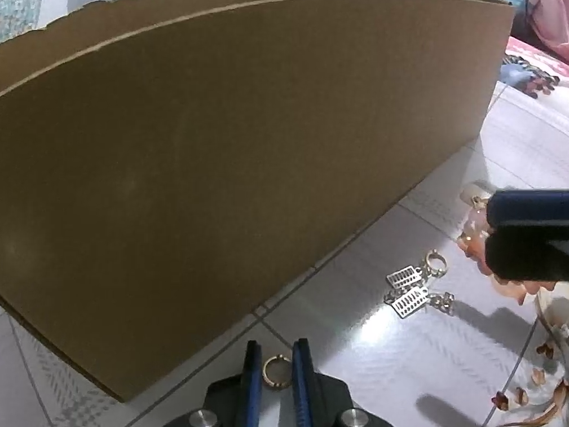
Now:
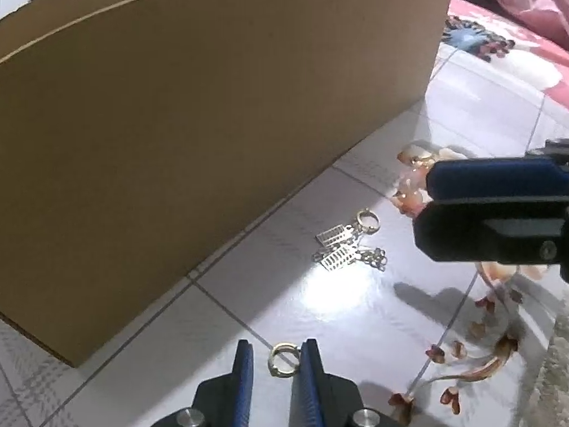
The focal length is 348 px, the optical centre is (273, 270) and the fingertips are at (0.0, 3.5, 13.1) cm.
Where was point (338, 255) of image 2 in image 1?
[409, 298]
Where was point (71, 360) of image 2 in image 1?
[119, 394]
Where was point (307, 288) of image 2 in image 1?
[377, 331]
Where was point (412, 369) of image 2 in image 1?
[479, 417]
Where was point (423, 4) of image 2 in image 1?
[481, 39]
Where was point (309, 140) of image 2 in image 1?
[371, 173]
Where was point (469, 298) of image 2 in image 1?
[531, 344]
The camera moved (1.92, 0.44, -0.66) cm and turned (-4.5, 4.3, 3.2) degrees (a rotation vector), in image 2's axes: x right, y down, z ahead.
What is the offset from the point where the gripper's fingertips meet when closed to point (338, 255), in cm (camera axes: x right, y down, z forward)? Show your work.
Same point in image 1: (409, 298)
Lens distortion: too large to triangulate
Estimated depth ≈ 15.5 cm
Right of the camera = (x - centre x) * depth / focal length = (338 - 273) * 15.5 / 348 = 2.9 cm
Down from the camera = (y - centre y) * depth / focal length = (255 - 270) * 15.5 / 348 = -0.7 cm
Offset = (right, down, depth) - fingertips = (2.9, -0.7, 15.5) - (0.0, 3.5, 13.1) = (2.9, -4.2, 2.4) cm
Between the fingers? no
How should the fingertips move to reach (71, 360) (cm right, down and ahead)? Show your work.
Same point in image 1: (119, 394)
Lens distortion: too large to triangulate
Estimated depth ≈ 12.0 cm
Right of the camera ≈ -8.1 cm
Down from the camera ≈ 3.6 cm
Offset = (right, down, depth) - fingertips = (-8.1, 3.6, 12.0) - (0.0, 3.5, 13.1) = (-8.1, 0.1, -1.1) cm
Between the fingers? no
